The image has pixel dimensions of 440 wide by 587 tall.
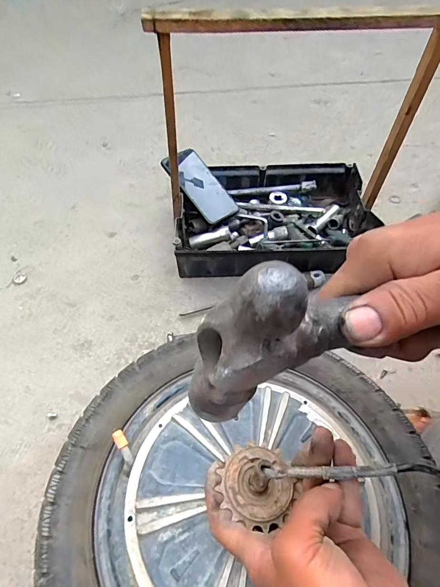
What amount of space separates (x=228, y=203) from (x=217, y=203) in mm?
21

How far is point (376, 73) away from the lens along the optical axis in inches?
37.06

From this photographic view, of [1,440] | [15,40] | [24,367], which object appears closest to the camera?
[1,440]

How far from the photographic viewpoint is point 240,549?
257 millimetres

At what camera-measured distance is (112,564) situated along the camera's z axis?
0.988ft

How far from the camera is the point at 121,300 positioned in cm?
64.3

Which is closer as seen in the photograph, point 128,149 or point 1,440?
point 1,440

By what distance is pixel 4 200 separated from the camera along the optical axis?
0.762m

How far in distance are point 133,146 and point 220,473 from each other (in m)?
0.766

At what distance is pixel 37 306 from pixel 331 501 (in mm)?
560

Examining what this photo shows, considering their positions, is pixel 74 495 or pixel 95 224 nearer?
pixel 74 495

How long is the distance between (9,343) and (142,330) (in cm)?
21.0

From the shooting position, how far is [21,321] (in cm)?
61.3

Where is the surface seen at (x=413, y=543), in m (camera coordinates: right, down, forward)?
(0.161, 0.209, 0.310)

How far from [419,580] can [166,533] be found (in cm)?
20.4

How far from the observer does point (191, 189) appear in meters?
0.664

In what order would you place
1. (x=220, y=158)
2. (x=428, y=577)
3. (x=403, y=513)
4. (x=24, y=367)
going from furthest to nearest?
(x=220, y=158) > (x=24, y=367) > (x=403, y=513) > (x=428, y=577)

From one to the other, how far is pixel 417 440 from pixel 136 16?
1341mm

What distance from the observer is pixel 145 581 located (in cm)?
28.5

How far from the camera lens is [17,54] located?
1140mm

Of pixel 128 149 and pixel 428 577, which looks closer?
pixel 428 577

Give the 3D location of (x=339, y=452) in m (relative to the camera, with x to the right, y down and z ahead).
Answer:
(0.085, 0.114, 0.266)

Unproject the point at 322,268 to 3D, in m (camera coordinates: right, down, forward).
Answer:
(0.181, -0.045, 0.660)
